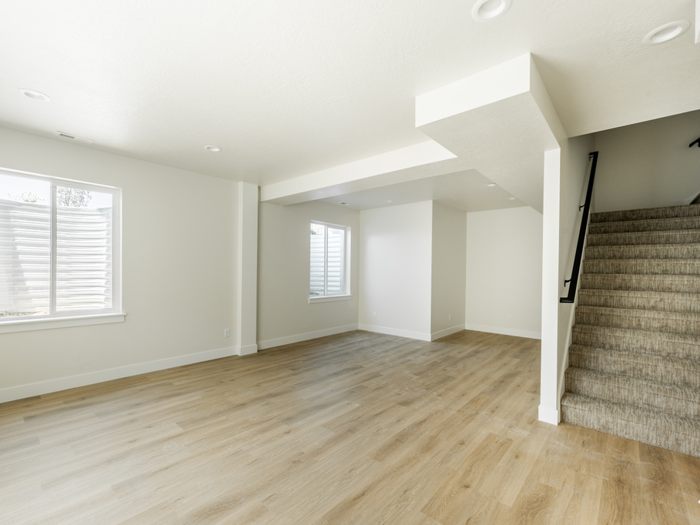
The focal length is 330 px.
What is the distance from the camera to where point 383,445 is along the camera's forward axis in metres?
2.48

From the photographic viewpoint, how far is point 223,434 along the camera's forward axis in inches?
102

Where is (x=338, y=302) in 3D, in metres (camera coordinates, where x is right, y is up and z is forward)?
(-0.24, -0.81, 6.68)

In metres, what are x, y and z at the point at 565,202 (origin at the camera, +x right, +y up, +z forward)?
(1.99, 0.55, 3.16)

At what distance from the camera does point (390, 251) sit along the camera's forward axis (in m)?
6.65

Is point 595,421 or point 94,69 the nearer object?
point 94,69

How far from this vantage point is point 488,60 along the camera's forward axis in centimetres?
205

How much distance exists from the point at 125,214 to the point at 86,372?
5.91ft

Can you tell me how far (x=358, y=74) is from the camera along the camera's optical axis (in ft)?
7.21

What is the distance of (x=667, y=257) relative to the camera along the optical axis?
3.81m

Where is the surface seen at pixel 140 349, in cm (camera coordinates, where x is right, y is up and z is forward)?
(-255, -106, 397)

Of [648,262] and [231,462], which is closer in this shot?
[231,462]

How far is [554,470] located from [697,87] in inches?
105

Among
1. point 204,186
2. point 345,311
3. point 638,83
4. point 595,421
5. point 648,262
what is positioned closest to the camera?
point 638,83

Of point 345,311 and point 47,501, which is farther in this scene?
point 345,311

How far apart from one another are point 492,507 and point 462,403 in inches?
57.1

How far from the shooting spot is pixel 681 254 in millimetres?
3716

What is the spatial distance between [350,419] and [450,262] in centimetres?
447

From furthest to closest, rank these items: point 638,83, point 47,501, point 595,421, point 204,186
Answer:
point 204,186 > point 595,421 > point 638,83 > point 47,501

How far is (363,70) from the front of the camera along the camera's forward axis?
2.16 m

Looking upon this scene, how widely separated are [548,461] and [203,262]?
4310 mm

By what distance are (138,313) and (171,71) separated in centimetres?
293

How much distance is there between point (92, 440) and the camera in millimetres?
2451
